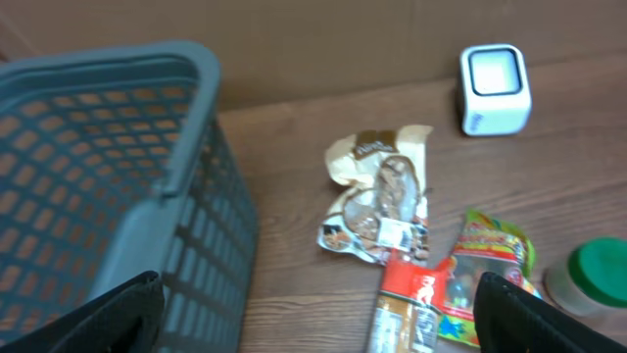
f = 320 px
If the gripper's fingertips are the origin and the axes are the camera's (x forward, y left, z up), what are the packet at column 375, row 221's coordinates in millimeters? (335, -84, -25)
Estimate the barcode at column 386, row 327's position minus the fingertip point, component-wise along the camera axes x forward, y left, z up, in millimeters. (261, -82, -134)
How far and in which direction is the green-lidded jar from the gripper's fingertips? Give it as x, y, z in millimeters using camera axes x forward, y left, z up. (219, -272, -66)
